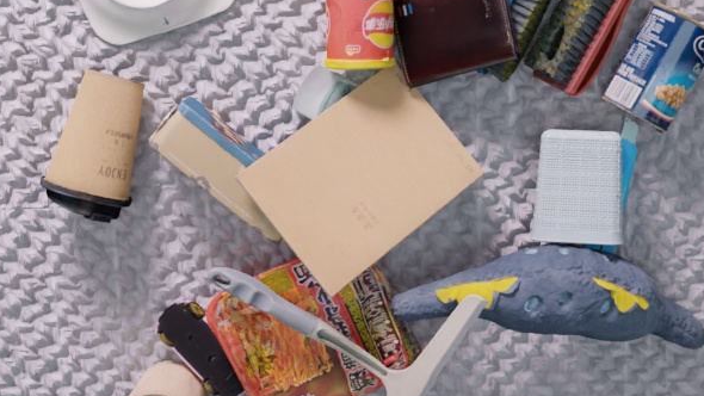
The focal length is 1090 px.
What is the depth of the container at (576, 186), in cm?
110.7
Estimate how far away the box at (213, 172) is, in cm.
110.8
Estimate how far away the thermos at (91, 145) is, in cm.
110.4
